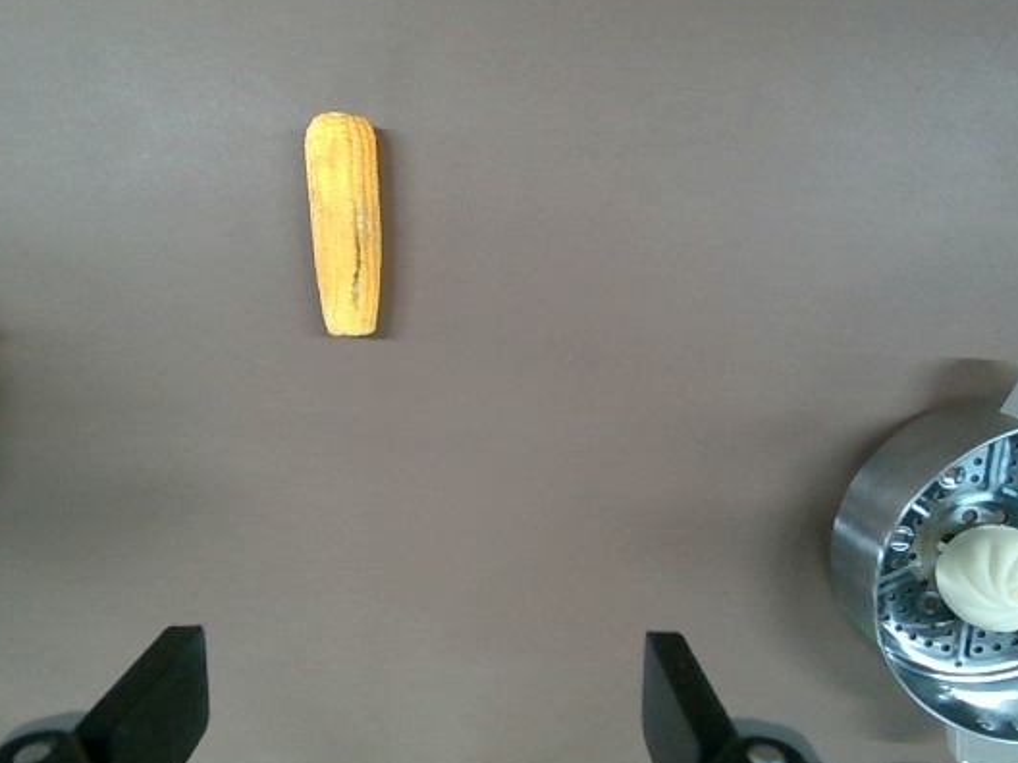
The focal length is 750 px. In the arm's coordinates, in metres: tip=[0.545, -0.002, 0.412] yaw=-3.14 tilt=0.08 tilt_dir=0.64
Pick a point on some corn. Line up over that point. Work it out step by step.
Corn: at (342, 145)
Going straight down, the gripper lands at: (496, 368)
Offset right in the picture ~ -0.101 m
Offset up in the picture ~ 0.159 m
Picture right, in the arm's axes = (cos(yaw), sin(yaw)) = (cos(-3.14), sin(-3.14)) = (-1.000, -0.002)
Picture up, in the arm's axes = (-sin(yaw), cos(yaw)) = (0.002, -1.000)
Move = offset right * picture right + offset up * picture up = -0.101 * (-1.000, -0.002) + 0.159 * (0.002, -1.000) = (0.101, -0.159) m
New position = tip + move = (0.545, -0.002) + (0.101, -0.159) = (0.646, -0.161) m
Length of the move = sqrt(0.101**2 + (-0.159)**2) = 0.188 m
Lined up before the move (within 0.02 m)? 0.188 >= 0.02, so no
